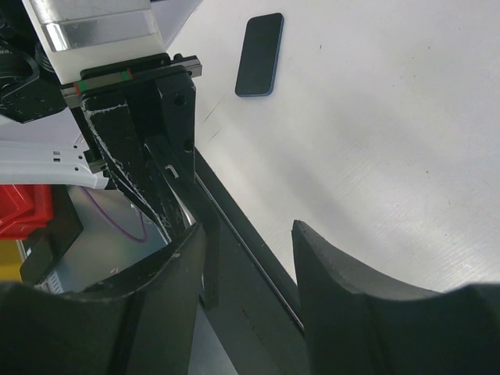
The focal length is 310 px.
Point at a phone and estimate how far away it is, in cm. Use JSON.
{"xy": [262, 34], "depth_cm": 51.8}
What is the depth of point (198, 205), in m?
0.16
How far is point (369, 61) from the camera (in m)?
0.43
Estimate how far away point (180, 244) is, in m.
0.11
